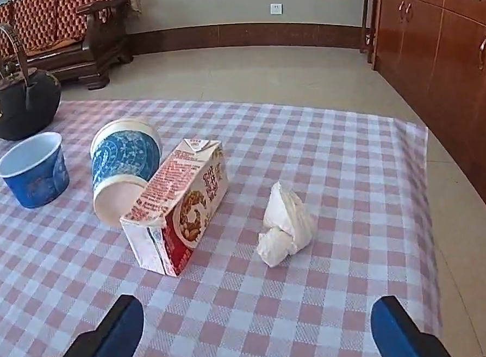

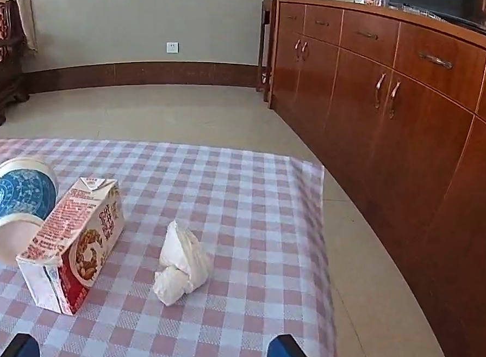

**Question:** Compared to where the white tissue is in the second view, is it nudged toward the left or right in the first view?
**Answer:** Right.

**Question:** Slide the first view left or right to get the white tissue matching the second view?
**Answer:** Left.

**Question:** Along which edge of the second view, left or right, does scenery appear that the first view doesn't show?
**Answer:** Right.

